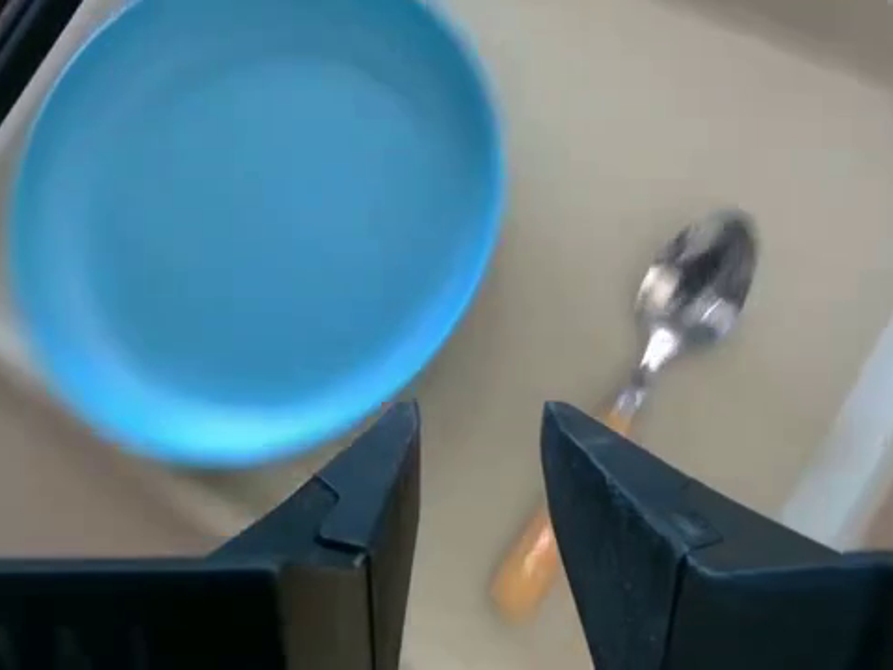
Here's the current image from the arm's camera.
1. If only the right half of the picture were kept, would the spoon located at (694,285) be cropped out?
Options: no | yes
no
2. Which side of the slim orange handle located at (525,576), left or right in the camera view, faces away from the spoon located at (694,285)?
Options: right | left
left
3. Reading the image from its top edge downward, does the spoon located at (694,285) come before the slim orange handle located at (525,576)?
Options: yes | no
yes
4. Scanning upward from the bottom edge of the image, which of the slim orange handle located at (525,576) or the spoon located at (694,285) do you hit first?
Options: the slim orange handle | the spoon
the slim orange handle
